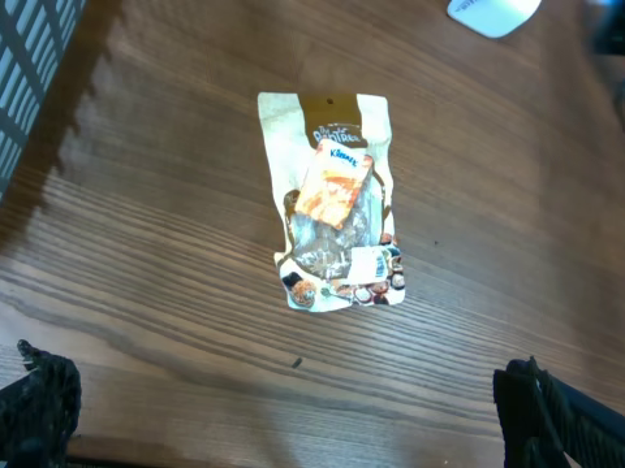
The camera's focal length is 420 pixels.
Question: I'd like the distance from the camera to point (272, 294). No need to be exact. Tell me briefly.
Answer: Maybe 43 cm.

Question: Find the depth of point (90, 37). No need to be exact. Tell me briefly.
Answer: 37 cm, roughly.

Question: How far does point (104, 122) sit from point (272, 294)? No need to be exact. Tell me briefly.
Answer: 23 cm

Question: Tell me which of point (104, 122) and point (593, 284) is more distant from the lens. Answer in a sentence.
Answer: I'd go with point (593, 284).

